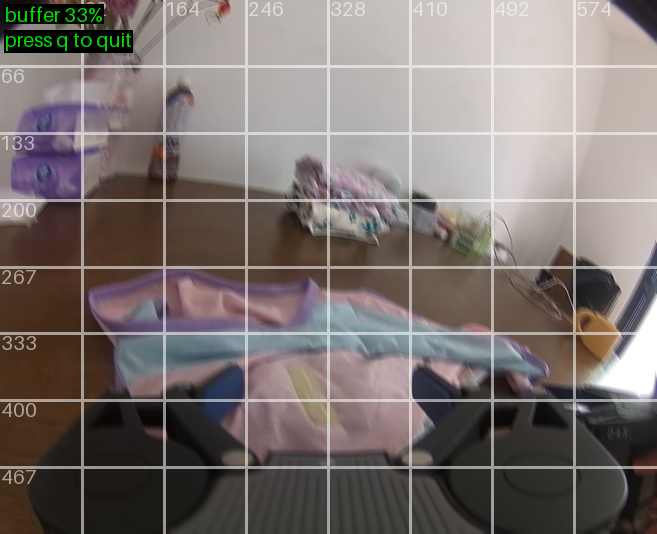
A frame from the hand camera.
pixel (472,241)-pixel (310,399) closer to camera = pixel (310,399)
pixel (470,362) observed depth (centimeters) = 26.9
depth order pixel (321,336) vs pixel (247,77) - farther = pixel (247,77)
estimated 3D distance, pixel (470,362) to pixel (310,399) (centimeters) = 18.2
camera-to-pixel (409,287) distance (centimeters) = 42.4
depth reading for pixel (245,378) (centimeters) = 16.2
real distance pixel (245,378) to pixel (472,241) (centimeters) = 79.5
